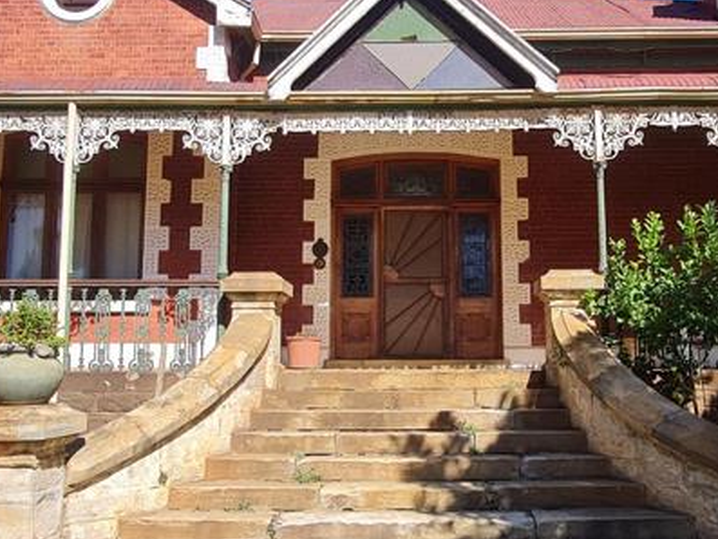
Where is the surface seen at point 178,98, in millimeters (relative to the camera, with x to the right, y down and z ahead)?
(-1987, -1883, 8424)

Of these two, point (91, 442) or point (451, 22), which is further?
point (451, 22)

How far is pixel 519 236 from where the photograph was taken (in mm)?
9903

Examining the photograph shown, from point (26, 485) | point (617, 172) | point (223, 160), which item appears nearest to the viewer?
point (26, 485)

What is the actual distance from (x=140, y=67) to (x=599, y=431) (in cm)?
771

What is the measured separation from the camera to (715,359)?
309 inches

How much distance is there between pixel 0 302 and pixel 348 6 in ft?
17.8

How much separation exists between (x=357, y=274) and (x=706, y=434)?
20.2 ft

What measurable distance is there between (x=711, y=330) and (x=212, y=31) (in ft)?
24.2

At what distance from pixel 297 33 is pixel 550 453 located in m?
7.40

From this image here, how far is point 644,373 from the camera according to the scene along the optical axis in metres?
6.56

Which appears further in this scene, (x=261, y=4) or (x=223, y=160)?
(x=261, y=4)

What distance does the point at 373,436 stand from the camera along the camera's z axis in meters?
5.87

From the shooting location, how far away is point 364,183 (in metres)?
10.4

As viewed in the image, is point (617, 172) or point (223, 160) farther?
point (617, 172)

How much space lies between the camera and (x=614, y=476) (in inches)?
208

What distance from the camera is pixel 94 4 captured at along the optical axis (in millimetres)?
10473

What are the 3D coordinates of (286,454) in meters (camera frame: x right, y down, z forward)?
(-0.56, 1.45, 5.81)

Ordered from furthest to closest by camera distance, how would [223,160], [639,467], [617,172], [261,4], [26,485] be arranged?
[261,4] → [617,172] → [223,160] → [639,467] → [26,485]

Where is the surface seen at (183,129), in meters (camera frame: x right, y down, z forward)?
(-1.96, -1.57, 8.56)

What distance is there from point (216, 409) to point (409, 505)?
172 centimetres

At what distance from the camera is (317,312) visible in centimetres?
988

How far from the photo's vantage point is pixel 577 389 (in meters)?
6.00
